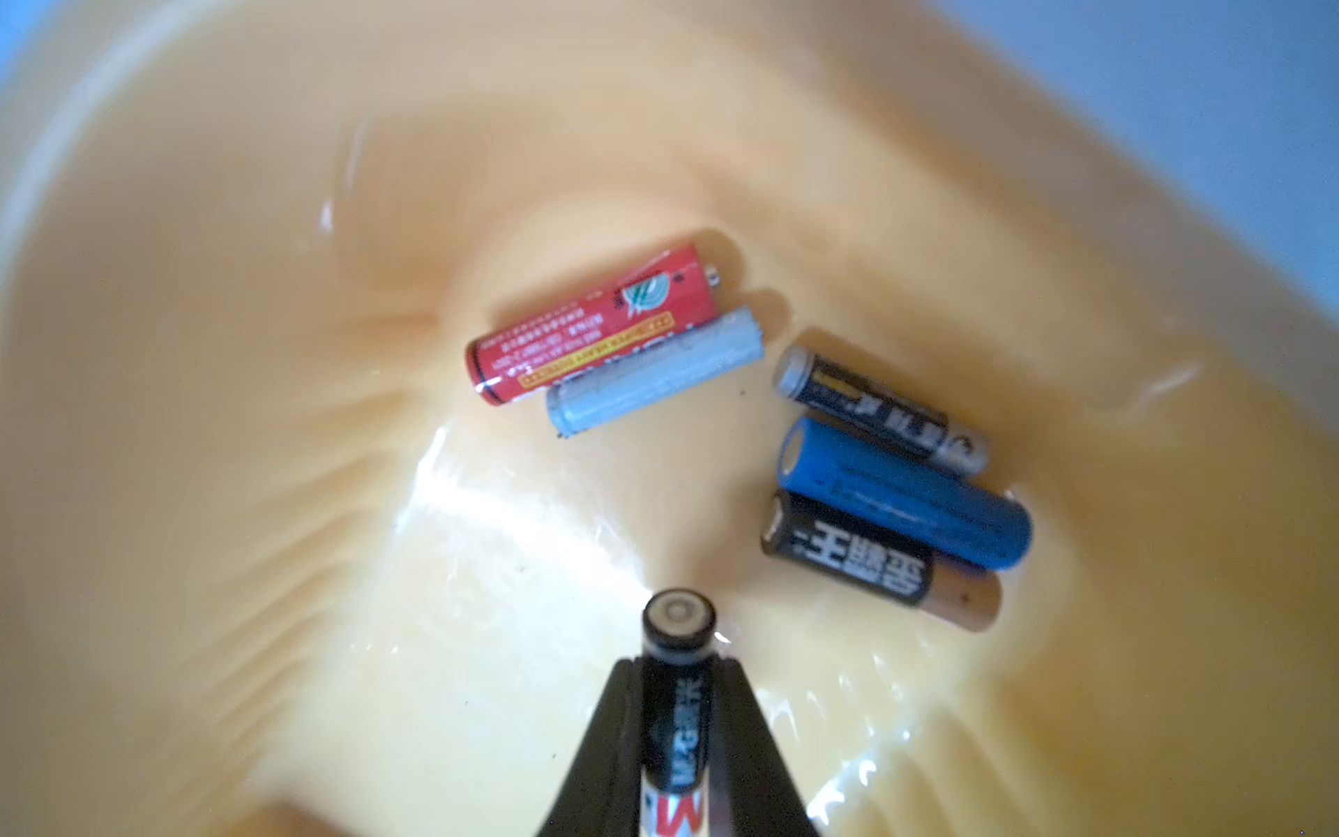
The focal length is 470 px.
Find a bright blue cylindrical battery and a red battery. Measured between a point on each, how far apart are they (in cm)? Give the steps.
Bright blue cylindrical battery: pixel (834, 469), depth ~ 8.8 cm
Red battery: pixel (648, 306), depth ~ 8.3 cm
Offset across the image ~ 4.4 cm
Depth offset = 8.8 - 8.3 = 0.5 cm
Straight-line distance = sqrt(offset across the image**2 + depth offset**2) = sqrt(4.4**2 + 0.5**2) = 4.4 cm
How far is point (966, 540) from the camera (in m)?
0.09
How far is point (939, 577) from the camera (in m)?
0.09
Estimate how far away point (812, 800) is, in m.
0.12
